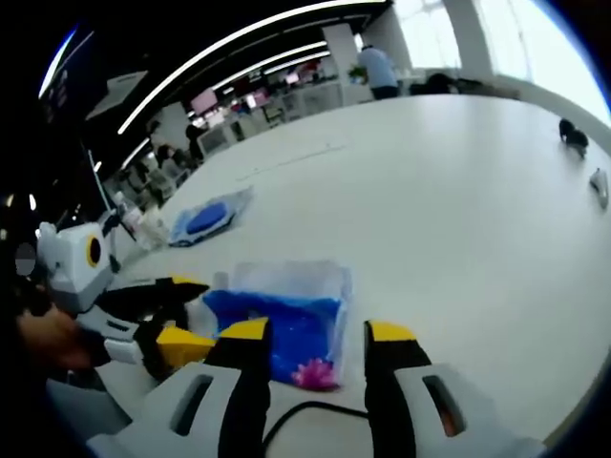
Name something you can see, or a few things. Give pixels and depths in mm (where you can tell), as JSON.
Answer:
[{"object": "wipes pack", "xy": [208, 218], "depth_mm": 359}, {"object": "black cable", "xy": [313, 404]}, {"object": "paper cup", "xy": [153, 227], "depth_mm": 358}]

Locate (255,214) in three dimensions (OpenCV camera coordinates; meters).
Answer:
(-0.100, -0.030, 0.330)

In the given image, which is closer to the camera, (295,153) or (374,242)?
(374,242)

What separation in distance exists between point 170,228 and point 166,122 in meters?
5.150

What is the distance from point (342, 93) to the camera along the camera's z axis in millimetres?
1493

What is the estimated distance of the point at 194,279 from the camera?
10.11 inches

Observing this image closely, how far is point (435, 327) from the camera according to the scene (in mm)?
123

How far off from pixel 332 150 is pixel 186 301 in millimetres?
411

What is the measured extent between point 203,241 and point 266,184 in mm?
174

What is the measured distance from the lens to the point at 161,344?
97 mm

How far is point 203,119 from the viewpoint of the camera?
280.1cm

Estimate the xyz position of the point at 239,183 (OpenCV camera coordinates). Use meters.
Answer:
(-0.190, -0.122, 0.474)

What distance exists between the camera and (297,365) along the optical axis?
12.7 centimetres

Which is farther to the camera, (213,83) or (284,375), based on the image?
(213,83)

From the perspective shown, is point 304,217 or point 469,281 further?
point 304,217

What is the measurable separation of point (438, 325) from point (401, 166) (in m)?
0.258

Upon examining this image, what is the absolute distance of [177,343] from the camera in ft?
0.332

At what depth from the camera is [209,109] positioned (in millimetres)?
2636
